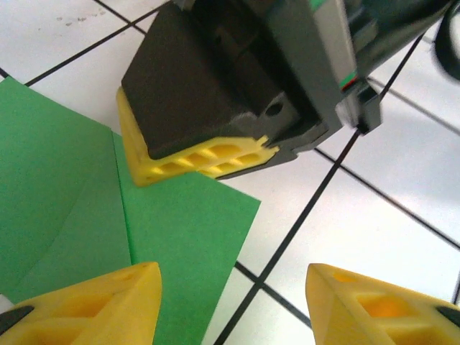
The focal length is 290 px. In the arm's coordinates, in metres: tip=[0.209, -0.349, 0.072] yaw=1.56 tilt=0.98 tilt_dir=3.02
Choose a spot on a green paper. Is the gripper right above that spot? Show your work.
Green paper: pixel (62, 228)
Spot straight below the gripper: (213, 298)
Error right in the picture ≈ -0.084 m
Error up in the picture ≈ 0.033 m
Picture right, in the arm's axes = (cos(yaw), sin(yaw)) = (cos(1.56), sin(1.56)) = (0.011, 1.000)
Picture up, in the arm's axes = (-sin(yaw), cos(yaw)) = (-1.000, 0.011)
Move = error right · picture right + error up · picture up = -0.084 · (0.011, 1.000) + 0.033 · (-1.000, 0.011) = (-0.034, -0.084) m
Goal = tip + move = (0.209, -0.349) + (-0.034, -0.084) = (0.175, -0.433) m
Length of the move = √((-0.034)² + (-0.084)²) = 0.091 m
Lined up (within 0.02 m)? 0.091 ≥ 0.02, so no
